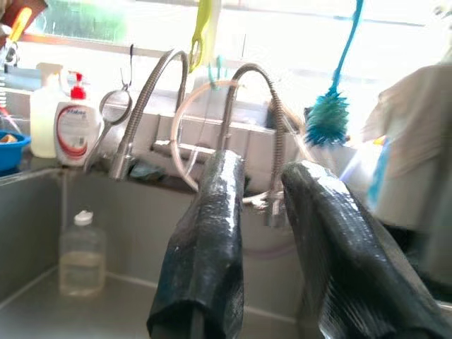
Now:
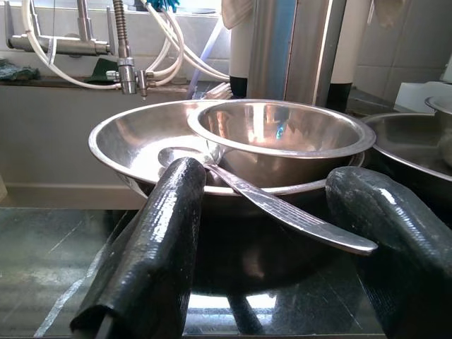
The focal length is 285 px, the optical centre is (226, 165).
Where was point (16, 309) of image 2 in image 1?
out of view
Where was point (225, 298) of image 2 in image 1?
out of view
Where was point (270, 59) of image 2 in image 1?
out of view
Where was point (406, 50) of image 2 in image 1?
out of view
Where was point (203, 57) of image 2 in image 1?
hidden
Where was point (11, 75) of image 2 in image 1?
[144, 176]
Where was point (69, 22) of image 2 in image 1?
[206, 134]
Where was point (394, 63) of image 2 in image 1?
out of view
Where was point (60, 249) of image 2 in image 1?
out of view
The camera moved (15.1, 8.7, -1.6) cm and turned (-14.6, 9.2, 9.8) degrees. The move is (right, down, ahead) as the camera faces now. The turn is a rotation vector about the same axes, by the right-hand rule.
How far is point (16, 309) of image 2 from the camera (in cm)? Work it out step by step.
In image 1: out of view, so can't triangulate
Depth by eye ≈ 10.8 cm
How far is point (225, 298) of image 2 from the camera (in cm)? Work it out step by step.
In image 1: out of view, so can't triangulate
Depth by eye ≈ 11.7 cm
